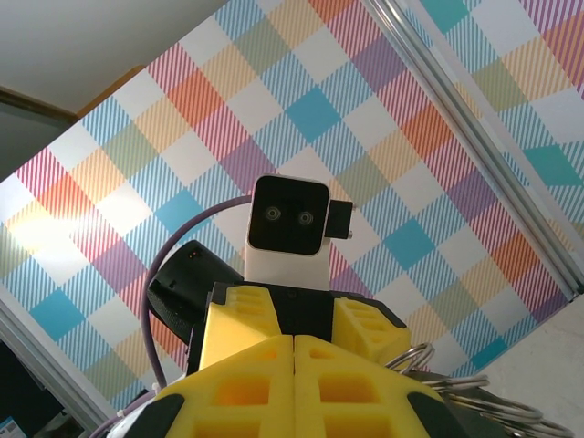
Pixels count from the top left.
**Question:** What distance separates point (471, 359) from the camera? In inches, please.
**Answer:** 32.2

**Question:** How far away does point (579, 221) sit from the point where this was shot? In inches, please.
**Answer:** 26.5

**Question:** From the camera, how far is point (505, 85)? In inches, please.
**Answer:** 24.1

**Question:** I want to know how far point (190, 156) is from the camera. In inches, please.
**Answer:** 29.5

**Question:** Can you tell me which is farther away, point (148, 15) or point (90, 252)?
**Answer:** point (148, 15)

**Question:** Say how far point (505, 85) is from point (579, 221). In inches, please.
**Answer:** 11.8

